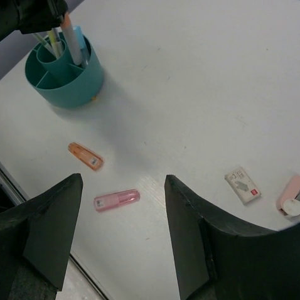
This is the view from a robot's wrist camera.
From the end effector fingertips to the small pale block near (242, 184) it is 13 inches.
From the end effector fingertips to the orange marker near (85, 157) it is 14 inches.
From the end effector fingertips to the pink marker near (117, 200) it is 12 inches.
